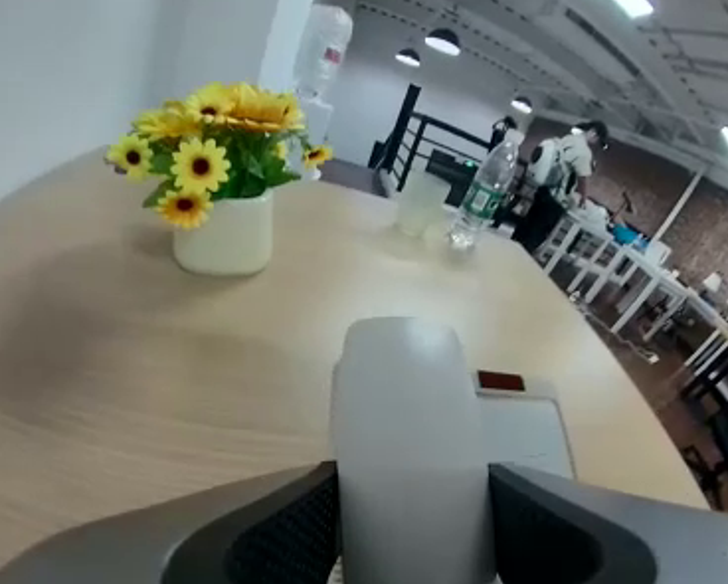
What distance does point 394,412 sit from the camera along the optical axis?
9.1 centimetres

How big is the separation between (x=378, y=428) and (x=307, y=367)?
0.154m

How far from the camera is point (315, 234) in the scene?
1.384 ft

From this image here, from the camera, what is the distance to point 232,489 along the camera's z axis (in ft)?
0.201

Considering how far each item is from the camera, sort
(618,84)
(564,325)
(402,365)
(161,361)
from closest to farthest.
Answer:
(402,365), (161,361), (564,325), (618,84)

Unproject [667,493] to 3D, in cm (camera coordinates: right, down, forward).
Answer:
(34.7, 22.8, 19.2)

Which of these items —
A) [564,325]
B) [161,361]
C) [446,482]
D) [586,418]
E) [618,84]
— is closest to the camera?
[446,482]

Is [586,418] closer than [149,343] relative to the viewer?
No

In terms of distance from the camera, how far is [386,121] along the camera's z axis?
187.35 inches

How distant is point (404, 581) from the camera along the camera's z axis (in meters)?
0.059

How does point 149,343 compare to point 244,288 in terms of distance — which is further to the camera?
point 244,288

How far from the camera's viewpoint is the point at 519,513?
58 mm

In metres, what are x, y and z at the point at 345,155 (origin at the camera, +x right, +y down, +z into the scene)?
(-0.351, -2.318, 4.953)

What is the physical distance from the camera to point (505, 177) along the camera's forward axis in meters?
0.492

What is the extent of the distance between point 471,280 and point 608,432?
0.290m

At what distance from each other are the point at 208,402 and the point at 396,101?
5.563 meters

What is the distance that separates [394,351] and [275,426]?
5.03 inches

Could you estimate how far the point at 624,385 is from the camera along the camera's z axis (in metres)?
0.339

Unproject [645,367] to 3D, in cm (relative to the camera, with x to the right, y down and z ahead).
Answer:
(283.9, 70.3, 217.8)

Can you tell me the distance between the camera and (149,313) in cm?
23.1

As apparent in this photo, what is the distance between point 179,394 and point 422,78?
5.815 meters

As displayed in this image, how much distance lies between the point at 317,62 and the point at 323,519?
1749mm

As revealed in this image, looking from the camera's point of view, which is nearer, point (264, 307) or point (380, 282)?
point (264, 307)
